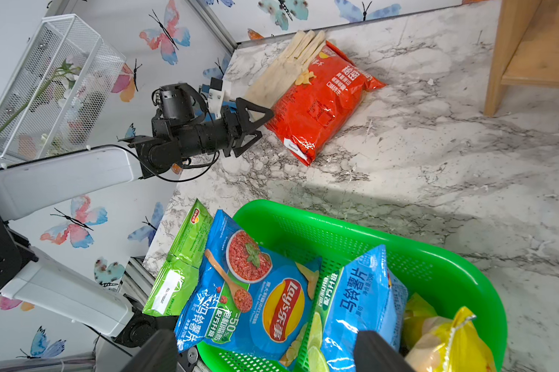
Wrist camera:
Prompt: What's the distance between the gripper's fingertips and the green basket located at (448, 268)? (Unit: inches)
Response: 10.4 in.

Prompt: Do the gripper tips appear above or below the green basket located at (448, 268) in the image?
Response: Below.

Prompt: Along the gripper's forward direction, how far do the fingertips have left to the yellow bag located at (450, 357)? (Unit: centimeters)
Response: 4.1 cm.

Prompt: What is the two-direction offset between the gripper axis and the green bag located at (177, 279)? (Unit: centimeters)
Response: Left 11.8 cm, down 15.6 cm.

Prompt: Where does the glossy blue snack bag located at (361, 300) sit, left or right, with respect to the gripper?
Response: Right.

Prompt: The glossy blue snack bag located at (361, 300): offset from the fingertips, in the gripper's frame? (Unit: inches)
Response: Right 3.5 in, down 3.0 in, forward 3.8 in.

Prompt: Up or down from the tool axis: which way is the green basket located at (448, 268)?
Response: Down.

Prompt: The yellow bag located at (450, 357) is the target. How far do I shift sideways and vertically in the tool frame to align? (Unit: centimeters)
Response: Right 12.3 cm, down 6.5 cm.

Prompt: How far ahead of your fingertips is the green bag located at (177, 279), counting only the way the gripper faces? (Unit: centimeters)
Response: 20.8 cm.

